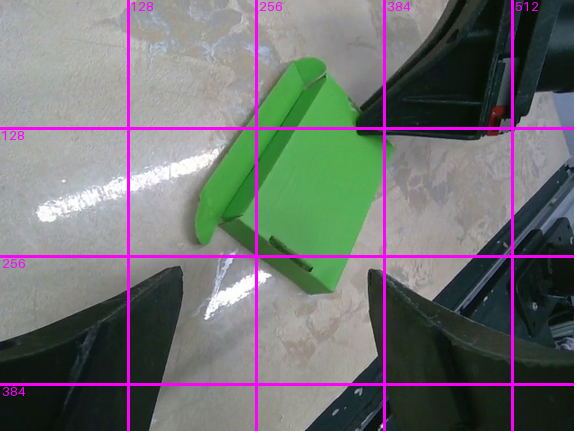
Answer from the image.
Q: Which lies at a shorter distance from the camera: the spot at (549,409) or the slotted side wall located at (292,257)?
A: the spot at (549,409)
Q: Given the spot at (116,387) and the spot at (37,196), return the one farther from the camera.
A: the spot at (37,196)
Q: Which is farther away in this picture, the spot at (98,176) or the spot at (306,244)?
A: the spot at (306,244)
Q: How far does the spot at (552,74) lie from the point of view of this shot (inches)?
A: 8.3 inches
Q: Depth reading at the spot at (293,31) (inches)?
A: 10.4 inches
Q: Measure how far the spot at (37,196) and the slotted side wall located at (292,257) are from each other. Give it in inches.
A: 5.2 inches
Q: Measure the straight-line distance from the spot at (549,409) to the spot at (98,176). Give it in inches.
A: 7.5 inches
